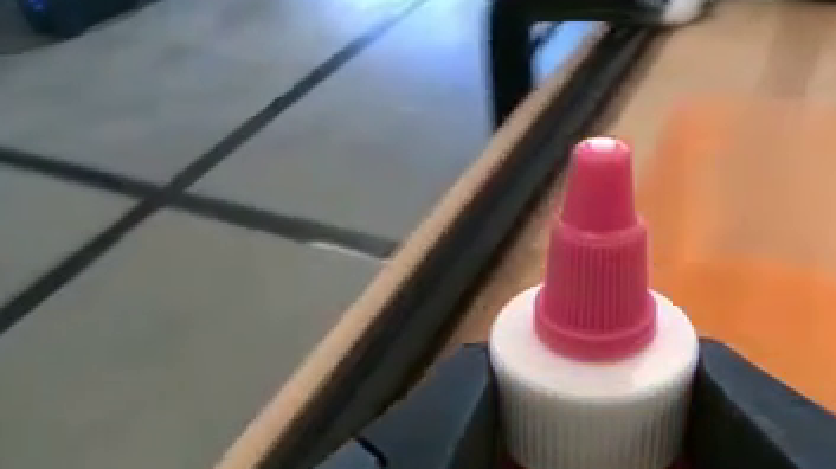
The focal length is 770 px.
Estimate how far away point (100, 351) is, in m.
1.465
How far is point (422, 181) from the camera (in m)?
1.875
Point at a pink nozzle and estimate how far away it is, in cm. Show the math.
Position in the image: (597, 313)
Opposite edges: (594, 138), (594, 361)
Size in pixels = 361 - 138 = 223 px
Physical size ≈ 2.7 cm
Depth = focal length * physical size / size in pixels = 770 * 2.7 / 223 = 9.3 cm
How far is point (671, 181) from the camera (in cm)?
34.5
